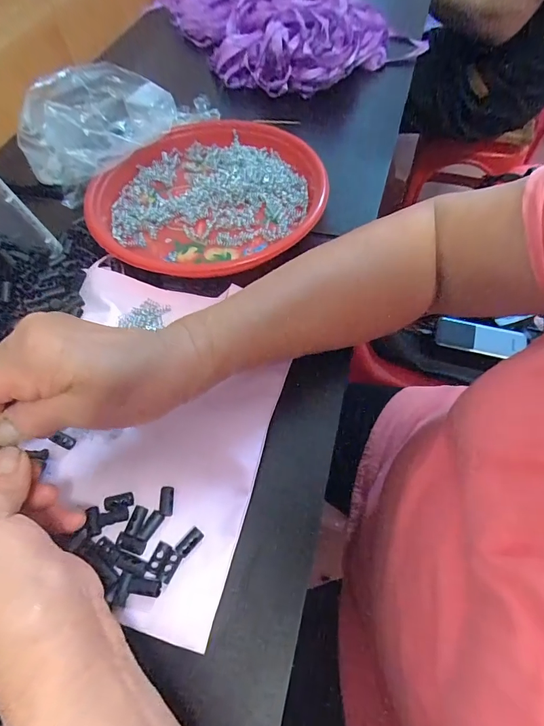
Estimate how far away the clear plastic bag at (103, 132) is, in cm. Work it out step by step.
Edges: (62, 202), (212, 107)
Physical size: about 19.6 cm
Size in pixels = sqrt((212 - 62)^2 + (202 - 107)^2) = 178 px
Focal length: about 380 px
Distance = focal length * physical size / size in pixels = 380 * 19.6 / 178 = 41.8 cm
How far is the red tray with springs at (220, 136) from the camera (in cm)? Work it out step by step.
Edges: (84, 199), (328, 199)
Physical size: about 25.2 cm
Size in pixels = 328 - 84 = 244 px
Distance = focal length * physical size / size in pixels = 380 * 25.2 / 244 = 39.2 cm
